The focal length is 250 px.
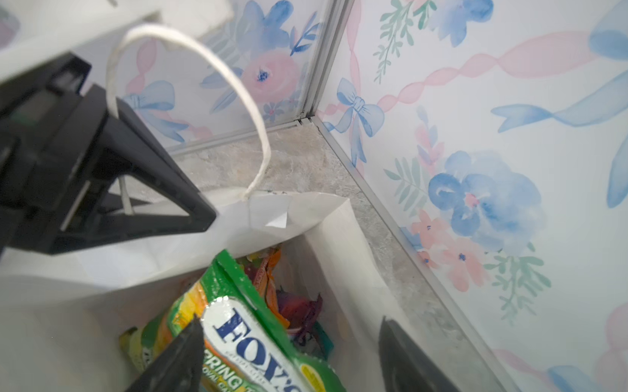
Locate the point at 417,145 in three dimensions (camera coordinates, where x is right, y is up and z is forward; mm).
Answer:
(180, 84, 466)

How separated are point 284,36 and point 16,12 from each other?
476 millimetres

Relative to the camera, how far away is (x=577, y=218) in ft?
1.088

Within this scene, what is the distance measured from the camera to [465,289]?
47.3cm

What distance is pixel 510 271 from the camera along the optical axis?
408 mm

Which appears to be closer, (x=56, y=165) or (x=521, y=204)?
(x=56, y=165)

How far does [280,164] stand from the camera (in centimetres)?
52.4

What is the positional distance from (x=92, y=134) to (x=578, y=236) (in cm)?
47.4

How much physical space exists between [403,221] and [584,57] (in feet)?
1.069

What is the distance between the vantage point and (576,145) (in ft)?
1.027

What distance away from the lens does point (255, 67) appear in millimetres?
503

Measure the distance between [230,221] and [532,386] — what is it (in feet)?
1.763

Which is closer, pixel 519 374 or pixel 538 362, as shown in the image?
pixel 538 362

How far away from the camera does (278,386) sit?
0.157 metres

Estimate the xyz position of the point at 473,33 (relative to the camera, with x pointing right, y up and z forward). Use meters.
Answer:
(0.210, 0.204, 0.354)

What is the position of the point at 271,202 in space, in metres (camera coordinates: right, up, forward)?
(-0.031, -0.005, 0.178)

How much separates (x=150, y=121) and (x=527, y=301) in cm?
68.4

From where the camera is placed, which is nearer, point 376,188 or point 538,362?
point 538,362

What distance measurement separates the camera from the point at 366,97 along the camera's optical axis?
526 millimetres

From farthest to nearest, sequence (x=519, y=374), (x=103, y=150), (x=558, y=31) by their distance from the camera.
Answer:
(x=519, y=374)
(x=558, y=31)
(x=103, y=150)

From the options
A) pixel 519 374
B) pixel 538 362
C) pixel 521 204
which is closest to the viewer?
pixel 521 204

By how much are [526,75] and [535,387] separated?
0.432 m

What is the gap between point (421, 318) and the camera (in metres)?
0.444
